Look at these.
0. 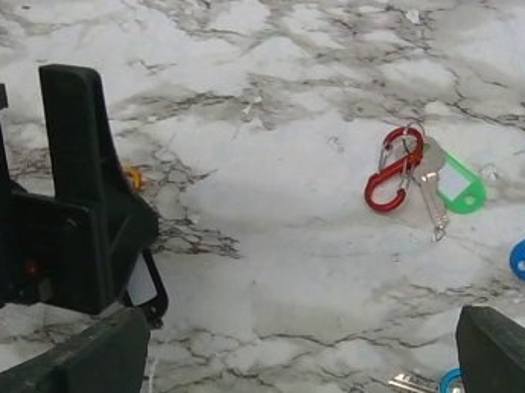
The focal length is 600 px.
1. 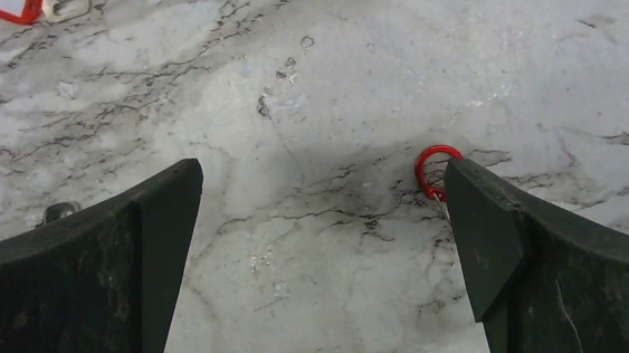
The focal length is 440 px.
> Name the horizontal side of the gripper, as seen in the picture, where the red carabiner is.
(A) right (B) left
A
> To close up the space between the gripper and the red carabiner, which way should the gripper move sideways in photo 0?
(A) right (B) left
A
